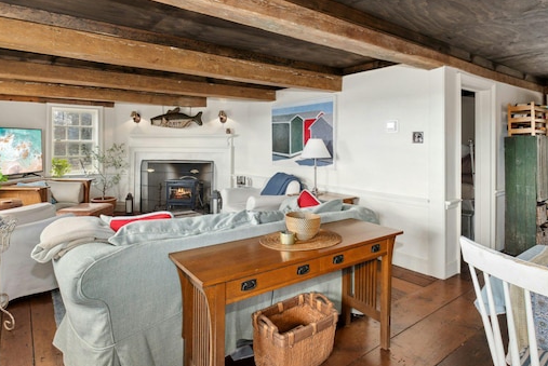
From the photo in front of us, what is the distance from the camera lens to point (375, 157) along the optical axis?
13.0 ft

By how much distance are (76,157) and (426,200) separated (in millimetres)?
5499

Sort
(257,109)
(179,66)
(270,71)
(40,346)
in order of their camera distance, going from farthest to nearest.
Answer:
(257,109), (270,71), (179,66), (40,346)

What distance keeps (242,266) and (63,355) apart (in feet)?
4.46

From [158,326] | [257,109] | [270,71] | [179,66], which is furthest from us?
[257,109]

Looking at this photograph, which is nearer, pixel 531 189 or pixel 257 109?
pixel 531 189

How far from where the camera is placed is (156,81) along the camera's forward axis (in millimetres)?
4119

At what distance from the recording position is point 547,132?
4.72 metres

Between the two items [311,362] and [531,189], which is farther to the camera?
[531,189]

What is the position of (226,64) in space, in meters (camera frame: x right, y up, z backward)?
(-0.46, 1.12, -3.32)

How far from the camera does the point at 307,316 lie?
6.70 feet

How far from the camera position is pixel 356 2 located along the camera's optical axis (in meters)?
2.28

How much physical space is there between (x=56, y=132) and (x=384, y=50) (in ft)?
17.8

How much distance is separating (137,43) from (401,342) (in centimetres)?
293

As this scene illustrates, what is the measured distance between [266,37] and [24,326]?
2896 mm

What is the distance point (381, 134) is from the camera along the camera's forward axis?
3907 millimetres

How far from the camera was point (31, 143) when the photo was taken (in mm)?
5255

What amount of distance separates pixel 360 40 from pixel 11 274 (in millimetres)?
3129

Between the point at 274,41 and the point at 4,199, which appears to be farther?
the point at 4,199

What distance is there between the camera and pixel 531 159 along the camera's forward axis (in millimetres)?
4155

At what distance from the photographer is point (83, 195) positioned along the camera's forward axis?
201 inches

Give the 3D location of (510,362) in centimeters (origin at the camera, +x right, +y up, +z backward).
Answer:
(70, -53, -106)

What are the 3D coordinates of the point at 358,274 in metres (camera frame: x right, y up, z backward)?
(0.58, -0.64, -2.42)
